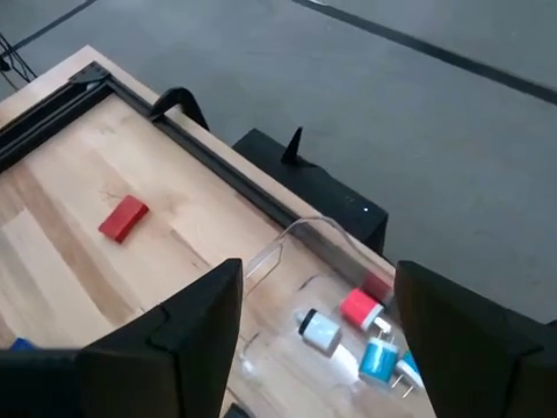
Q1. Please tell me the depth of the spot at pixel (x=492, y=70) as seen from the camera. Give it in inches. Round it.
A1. 70 in, roughly.

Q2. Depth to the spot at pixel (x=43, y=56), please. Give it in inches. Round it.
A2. 95 in, roughly.

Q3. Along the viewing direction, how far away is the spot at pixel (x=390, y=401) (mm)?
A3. It's roughly 361 mm from the lens.

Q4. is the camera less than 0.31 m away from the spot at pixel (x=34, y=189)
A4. no

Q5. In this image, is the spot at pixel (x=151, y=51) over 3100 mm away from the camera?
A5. no

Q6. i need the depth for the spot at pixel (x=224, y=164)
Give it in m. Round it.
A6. About 0.53 m.

